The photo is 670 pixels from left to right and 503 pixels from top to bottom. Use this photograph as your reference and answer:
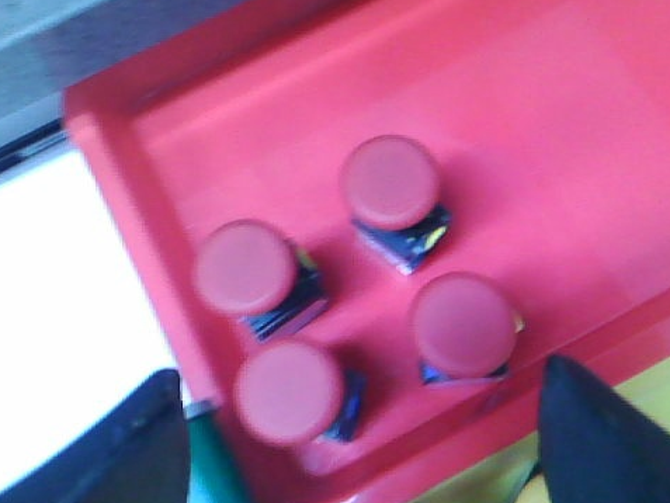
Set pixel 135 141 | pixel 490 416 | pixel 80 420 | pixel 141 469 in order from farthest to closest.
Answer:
1. pixel 135 141
2. pixel 80 420
3. pixel 490 416
4. pixel 141 469

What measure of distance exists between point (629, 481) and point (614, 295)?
0.814 feet

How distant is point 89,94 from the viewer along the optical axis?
33.5 cm

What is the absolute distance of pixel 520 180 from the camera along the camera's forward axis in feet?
1.09

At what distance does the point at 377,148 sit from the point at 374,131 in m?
0.09

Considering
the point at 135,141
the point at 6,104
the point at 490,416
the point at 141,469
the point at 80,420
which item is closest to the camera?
the point at 141,469

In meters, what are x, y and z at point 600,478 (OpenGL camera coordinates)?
(0.035, -0.030, -0.091)

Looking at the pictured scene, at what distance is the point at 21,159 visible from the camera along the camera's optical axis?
1.232 ft

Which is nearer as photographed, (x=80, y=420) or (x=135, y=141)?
(x=80, y=420)

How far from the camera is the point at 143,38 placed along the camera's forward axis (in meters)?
0.31

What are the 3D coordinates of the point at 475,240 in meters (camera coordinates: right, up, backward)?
(0.067, 0.005, -0.328)

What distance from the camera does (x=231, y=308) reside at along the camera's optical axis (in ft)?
0.85

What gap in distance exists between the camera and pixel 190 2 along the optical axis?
11.77 inches

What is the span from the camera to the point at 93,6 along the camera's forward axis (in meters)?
0.28

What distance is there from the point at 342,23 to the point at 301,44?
0.03 meters

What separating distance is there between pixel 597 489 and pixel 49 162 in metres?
0.35

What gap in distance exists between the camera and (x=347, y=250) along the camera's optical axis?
1.101ft

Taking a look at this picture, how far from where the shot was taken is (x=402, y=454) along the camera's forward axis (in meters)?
0.29

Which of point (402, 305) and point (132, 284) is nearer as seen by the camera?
point (402, 305)

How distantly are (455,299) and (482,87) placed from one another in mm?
148

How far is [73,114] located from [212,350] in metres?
0.14

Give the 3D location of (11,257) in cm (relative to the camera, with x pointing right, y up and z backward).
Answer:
(-16.4, -0.3, -36.1)

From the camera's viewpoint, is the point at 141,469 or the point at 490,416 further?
the point at 490,416
